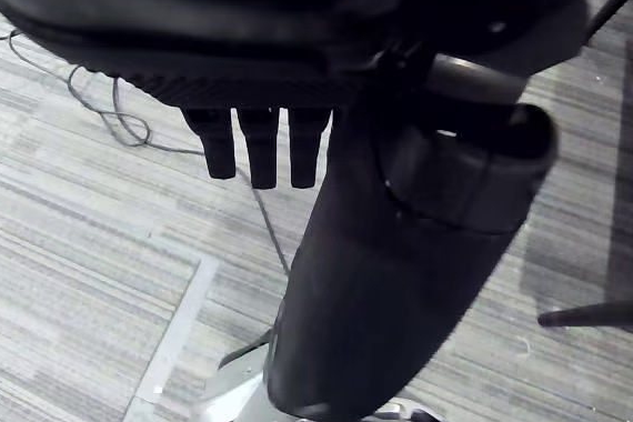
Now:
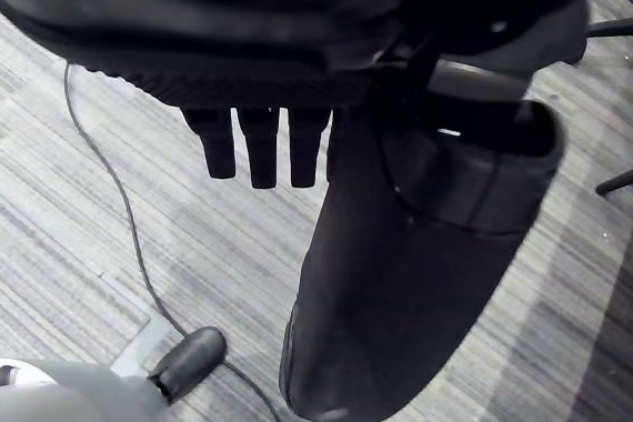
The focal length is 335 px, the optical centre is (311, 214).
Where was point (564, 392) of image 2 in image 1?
[598, 227]
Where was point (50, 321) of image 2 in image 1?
[119, 281]
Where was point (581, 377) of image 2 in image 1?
[612, 210]
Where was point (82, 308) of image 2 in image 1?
[142, 264]
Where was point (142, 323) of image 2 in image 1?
[195, 264]
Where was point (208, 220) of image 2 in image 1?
hidden
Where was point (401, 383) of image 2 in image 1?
on the gripper
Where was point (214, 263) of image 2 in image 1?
[241, 201]
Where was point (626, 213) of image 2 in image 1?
[621, 53]
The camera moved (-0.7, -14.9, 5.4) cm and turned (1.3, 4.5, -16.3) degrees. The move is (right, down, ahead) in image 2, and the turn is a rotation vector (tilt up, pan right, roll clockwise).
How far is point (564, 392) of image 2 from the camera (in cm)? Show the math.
Match in image 1: (598, 227)
Lens distortion: small
Corrected for the turn = (598, 227) rotated by (-1.3, -4.5, 16.3) degrees = (541, 306)
Parallax in y = 306 - 392 = -86 px
Pixels from centre = 306 - 214 = 92 px
Depth = (focal length * move down - pixels from centre * move ahead) / parallax = (335 * (-14.9) - 92 * 5.4) / (-86) = (-4991.5 - 496.8) / (-86) = -5488.3 / (-86) = 63.8 cm
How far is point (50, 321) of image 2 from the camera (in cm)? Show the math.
Match in image 1: (119, 281)
Lens distortion: small
Corrected for the turn = (119, 281) rotated by (-1.3, -4.5, 16.3) degrees = (69, 229)
Parallax in y = 229 - 321 = -92 px
Pixels from centre = 229 - 214 = 15 px
Depth = (focal length * move down - pixels from centre * move ahead) / parallax = (335 * (-14.9) - 15 * 5.4) / (-92) = (-4991.5 - 81) / (-92) = -5072.5 / (-92) = 55.1 cm
